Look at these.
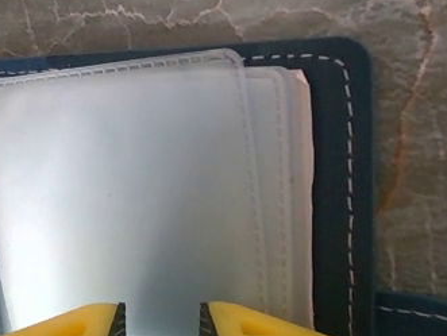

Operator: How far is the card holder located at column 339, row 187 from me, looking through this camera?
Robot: Approx. 8.7 centimeters.
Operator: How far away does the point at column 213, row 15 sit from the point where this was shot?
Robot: Approx. 9.0 centimeters.
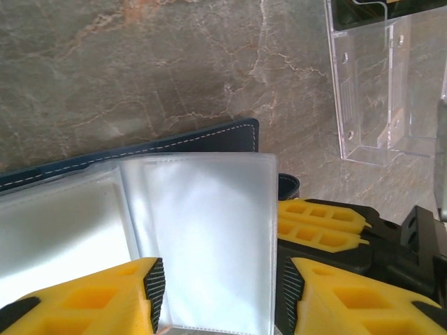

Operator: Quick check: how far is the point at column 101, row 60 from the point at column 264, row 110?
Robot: Approx. 8.9 centimeters.
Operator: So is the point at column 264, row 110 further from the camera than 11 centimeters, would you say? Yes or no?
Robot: Yes.
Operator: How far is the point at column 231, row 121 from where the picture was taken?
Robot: Approx. 14.4 centimeters.
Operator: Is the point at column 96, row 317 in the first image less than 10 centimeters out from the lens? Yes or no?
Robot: Yes.
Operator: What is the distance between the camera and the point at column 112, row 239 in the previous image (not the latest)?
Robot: Approx. 9.9 centimeters.
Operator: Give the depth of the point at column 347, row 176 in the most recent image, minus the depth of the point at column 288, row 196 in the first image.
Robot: 14.9 centimeters.
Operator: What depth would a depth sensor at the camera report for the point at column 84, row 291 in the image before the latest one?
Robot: Approx. 10.3 centimeters.
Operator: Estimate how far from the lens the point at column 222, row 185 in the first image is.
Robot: Approx. 9.1 centimeters.
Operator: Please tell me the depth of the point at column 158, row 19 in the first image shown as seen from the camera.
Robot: Approx. 9.4 centimeters.
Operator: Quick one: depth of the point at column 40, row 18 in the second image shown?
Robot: Approx. 8.6 centimeters.
